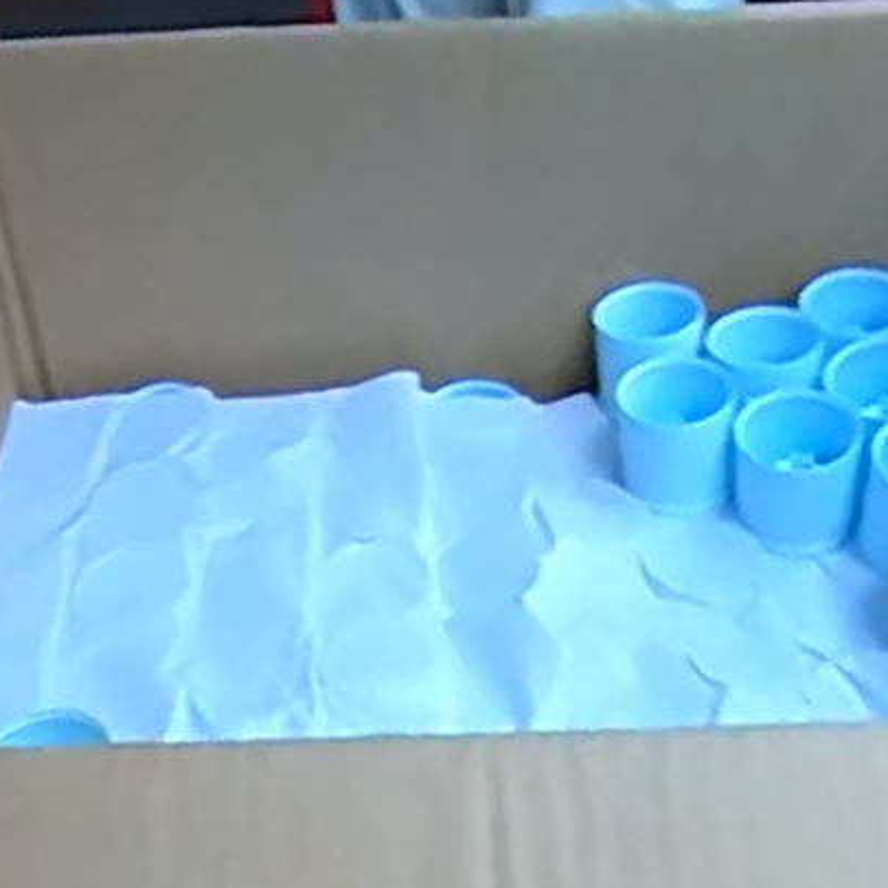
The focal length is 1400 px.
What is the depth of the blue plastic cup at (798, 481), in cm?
62.8
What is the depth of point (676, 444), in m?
0.626
